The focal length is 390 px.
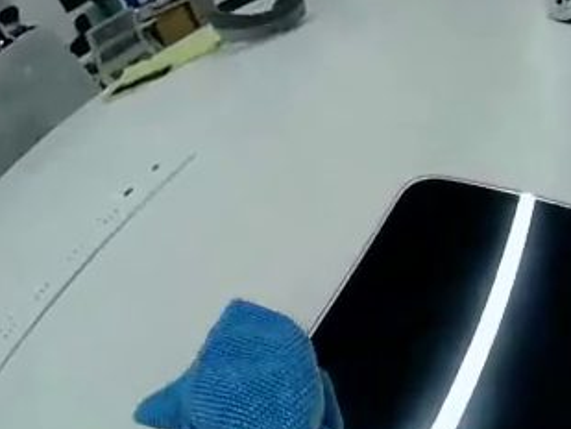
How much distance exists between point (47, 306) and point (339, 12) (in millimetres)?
635

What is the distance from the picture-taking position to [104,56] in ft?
8.78

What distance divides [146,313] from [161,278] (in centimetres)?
2.6

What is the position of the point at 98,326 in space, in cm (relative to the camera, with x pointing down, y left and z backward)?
(6.5, 11.5, -21.4)

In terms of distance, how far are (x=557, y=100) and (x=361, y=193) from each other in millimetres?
187

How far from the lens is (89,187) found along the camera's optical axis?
0.39 meters

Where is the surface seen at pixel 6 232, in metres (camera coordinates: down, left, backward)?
(0.006, 0.360, -0.414)

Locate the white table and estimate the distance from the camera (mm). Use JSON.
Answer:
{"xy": [268, 148], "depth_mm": 302}

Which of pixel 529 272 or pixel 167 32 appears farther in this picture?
pixel 167 32

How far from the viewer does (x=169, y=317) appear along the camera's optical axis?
200 millimetres

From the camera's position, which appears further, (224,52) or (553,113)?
(224,52)

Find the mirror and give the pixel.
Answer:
(527, 372)

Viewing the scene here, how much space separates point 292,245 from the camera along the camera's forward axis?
0.21m

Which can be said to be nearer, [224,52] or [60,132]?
[224,52]

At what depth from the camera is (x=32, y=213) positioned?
1.357 ft

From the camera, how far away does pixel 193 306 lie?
0.657 ft

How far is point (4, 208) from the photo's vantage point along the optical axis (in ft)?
1.64

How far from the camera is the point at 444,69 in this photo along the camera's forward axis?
1.072 feet

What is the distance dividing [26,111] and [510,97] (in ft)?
3.06

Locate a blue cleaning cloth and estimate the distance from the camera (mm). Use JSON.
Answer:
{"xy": [259, 398], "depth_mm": 102}
